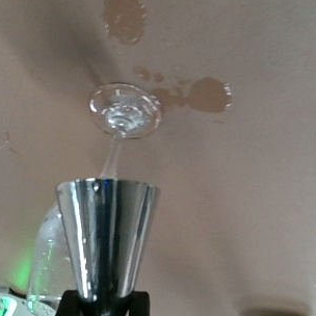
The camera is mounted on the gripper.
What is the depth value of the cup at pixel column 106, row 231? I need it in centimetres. Around 13.3 centimetres
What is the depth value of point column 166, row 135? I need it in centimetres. Around 40.4 centimetres
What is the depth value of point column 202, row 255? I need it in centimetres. Around 59.4 centimetres
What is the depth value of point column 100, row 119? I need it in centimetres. Around 39.6 centimetres
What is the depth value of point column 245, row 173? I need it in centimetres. Around 43.1 centimetres
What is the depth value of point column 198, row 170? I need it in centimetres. Around 43.9 centimetres
